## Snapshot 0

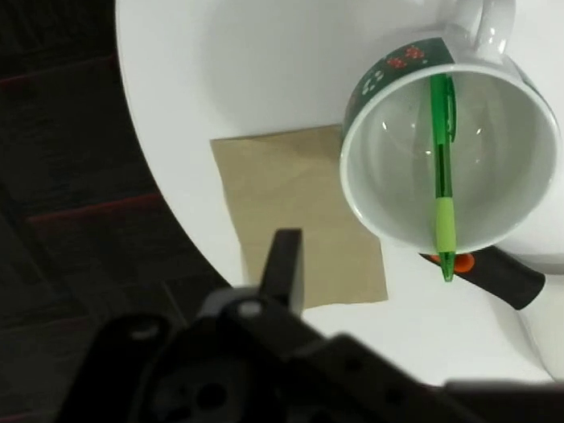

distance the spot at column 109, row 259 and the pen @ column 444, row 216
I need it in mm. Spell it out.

One thousand two hundred thirty-six millimetres.

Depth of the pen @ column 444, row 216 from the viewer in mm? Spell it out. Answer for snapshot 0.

Three hundred seventeen millimetres.

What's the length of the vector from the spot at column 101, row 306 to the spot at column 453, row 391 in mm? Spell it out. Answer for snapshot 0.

One thousand five hundred thirty-nine millimetres.

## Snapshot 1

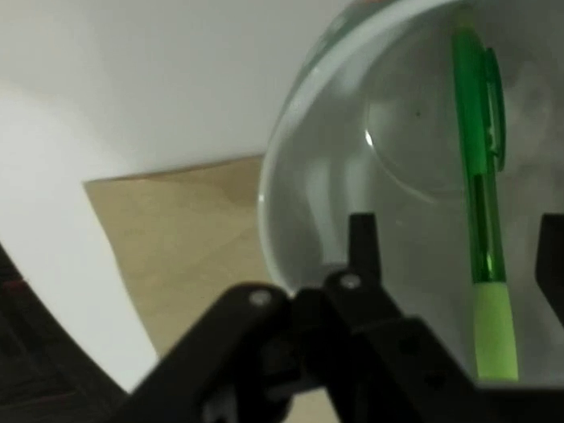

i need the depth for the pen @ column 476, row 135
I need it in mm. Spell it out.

One hundred sixty-seven millimetres.

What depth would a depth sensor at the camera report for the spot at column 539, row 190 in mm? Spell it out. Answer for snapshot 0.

Three hundred nine millimetres.

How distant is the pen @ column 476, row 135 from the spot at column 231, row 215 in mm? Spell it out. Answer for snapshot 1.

One hundred eight millimetres.

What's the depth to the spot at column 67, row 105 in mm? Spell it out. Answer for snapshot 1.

Two hundred twenty-nine millimetres.

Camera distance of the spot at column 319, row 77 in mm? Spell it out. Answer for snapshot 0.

Three hundred seventy-five millimetres.

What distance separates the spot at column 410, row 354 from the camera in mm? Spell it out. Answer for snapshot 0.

Five hundred seventeen millimetres.

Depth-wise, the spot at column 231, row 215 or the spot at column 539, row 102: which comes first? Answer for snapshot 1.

The spot at column 539, row 102.

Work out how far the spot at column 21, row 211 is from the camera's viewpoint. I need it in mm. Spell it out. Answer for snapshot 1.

Two hundred fifty-five millimetres.

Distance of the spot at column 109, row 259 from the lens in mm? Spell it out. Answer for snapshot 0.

One thousand four hundred forty-seven millimetres.

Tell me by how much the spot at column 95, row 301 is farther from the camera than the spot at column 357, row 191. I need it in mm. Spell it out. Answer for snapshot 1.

Seventy millimetres.

